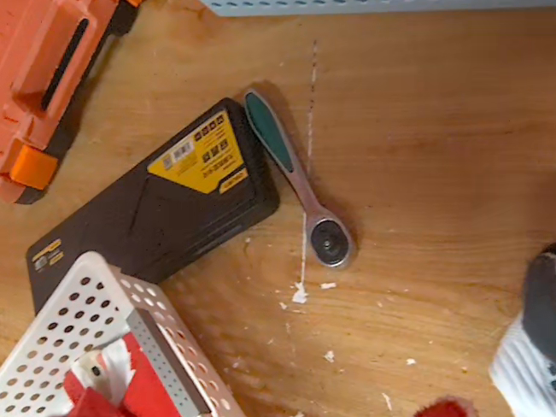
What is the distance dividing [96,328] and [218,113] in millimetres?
184

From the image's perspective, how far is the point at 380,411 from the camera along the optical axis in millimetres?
354

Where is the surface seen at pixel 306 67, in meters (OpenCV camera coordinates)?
(0.016, -0.095, 0.441)

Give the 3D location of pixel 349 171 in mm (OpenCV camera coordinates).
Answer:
(44, -22, 403)

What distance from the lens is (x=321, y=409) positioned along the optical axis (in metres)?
0.372

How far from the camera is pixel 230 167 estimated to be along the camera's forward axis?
0.419 metres

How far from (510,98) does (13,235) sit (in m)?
0.464

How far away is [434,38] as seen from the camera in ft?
1.305

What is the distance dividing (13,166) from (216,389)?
0.291 metres

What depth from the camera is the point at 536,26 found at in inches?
14.58

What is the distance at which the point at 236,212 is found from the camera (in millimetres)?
411

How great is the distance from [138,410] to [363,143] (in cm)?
24.0

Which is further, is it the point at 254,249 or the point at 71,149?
the point at 71,149

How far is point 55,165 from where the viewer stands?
54.2cm

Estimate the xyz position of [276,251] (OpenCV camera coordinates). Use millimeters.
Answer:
(-5, 30, 415)

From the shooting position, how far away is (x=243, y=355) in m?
0.406

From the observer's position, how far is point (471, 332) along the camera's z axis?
0.344 metres

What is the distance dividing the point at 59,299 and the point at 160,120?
0.580 feet

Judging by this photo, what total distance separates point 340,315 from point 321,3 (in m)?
0.199
